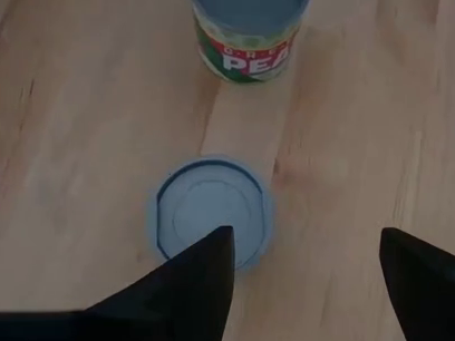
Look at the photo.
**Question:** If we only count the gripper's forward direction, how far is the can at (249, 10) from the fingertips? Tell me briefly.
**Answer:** Roughly 0.111 m ahead of the tips.

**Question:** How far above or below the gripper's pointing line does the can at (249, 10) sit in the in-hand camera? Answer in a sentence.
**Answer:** Nudge it 0.076 m up.

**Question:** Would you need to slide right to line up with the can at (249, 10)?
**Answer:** no

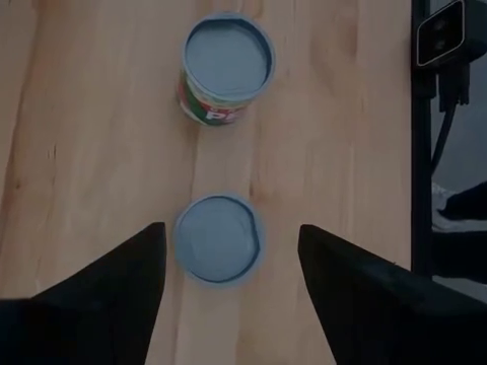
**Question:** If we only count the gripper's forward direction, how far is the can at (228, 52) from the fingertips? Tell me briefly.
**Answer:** Roughly 0.147 m ahead of the tips.

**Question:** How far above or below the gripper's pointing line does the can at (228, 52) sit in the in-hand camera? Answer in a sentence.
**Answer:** Nudge it 0.065 m up.

